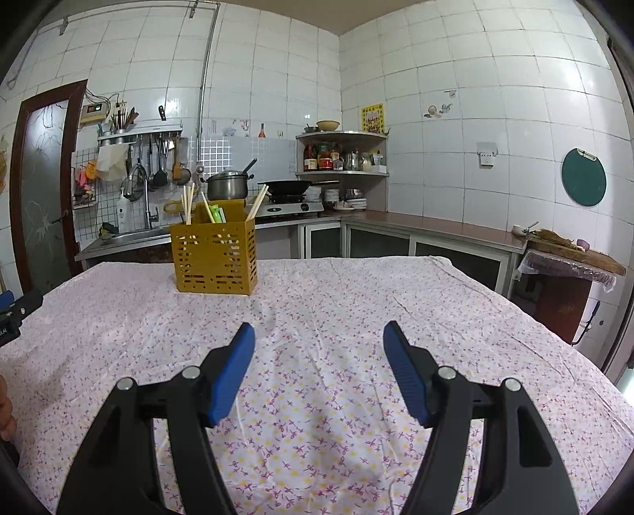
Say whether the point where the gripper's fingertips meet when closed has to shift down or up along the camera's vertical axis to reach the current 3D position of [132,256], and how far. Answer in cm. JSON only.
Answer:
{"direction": "up", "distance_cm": 5.4}

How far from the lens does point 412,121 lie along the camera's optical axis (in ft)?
5.125

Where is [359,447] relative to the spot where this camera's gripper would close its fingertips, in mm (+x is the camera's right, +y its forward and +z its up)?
(31, 15, -106)

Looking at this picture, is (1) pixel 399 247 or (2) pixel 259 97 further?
(2) pixel 259 97

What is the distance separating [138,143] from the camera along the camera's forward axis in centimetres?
109.1

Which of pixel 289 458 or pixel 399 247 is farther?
pixel 399 247

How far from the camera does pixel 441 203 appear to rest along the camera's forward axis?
156.1 centimetres

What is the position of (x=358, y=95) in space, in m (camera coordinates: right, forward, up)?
(0.380, 1.885, 1.544)

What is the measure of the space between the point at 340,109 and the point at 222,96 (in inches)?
47.05

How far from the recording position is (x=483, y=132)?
1167 millimetres

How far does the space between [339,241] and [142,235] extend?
1.263 m

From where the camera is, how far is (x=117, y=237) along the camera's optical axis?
1040 mm

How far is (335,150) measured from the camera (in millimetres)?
1904

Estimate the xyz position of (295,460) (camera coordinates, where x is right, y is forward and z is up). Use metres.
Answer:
(-0.016, 0.133, -0.146)

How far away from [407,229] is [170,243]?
1191 millimetres

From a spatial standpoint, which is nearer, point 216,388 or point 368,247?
point 216,388

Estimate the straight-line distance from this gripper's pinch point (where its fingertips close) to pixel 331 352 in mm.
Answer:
155

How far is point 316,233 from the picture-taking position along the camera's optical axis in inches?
58.29

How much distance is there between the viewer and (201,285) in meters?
0.417

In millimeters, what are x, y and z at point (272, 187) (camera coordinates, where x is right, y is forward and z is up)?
(-294, 1504, 467)

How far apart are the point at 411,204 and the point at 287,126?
46.75 inches

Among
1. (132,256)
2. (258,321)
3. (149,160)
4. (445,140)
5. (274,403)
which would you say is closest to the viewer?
(274,403)

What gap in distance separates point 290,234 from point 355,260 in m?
0.880

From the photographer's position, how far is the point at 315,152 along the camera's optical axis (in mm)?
1881

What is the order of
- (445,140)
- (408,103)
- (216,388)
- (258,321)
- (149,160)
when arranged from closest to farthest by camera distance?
(216,388)
(258,321)
(149,160)
(445,140)
(408,103)

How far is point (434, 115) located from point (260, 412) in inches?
76.28

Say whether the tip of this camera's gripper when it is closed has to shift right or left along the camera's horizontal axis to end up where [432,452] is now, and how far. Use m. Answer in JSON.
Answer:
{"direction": "right", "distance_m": 0.028}
